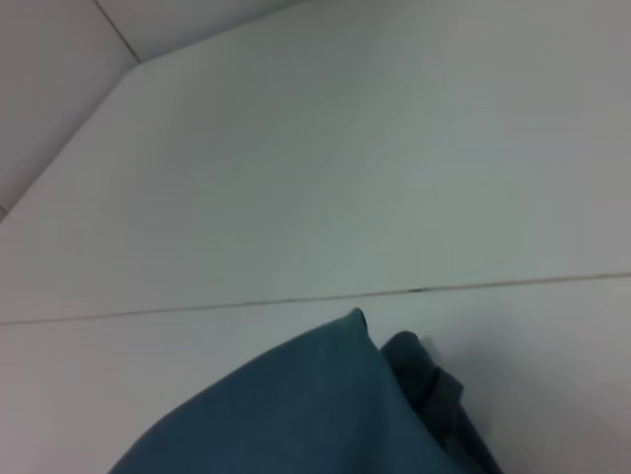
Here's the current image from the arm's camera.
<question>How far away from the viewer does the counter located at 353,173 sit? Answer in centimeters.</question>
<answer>56.9</answer>
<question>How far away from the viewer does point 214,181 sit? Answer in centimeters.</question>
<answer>69.2</answer>
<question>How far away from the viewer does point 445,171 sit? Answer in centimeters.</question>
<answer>50.5</answer>
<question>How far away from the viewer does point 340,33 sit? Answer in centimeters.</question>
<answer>81.7</answer>
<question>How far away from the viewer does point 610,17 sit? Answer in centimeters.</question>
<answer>54.7</answer>
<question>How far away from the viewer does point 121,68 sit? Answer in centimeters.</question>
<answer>117.8</answer>
